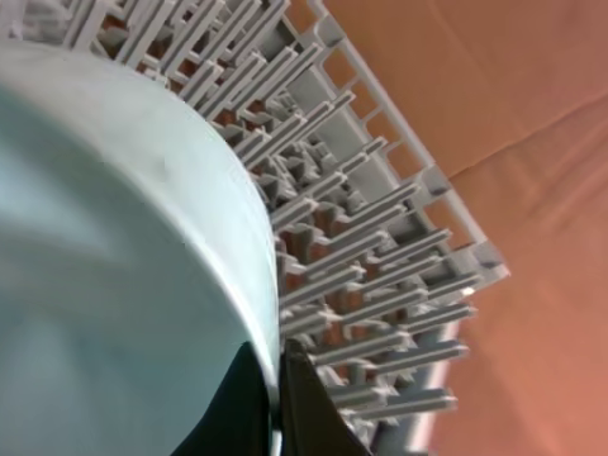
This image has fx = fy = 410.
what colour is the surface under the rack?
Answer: orange-brown
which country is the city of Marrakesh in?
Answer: Marrakesh is in Morocco.
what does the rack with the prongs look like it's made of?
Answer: It looks like it's made of grey plastic.
The light blue bowl at [27, 228] — depth? Reply in plain English.
Answer: The image puts the light blue bowl at [27, 228] at a depth of 126 millimetres.
depth from camera for the spot at pixel [36, 310]
Reply in plain English.
Answer: The distance from the camera to the spot at pixel [36, 310] comes out to 134 millimetres.
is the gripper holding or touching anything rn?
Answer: Yes, it seems to have the rim of a pale blue dish between its dark fingertips.
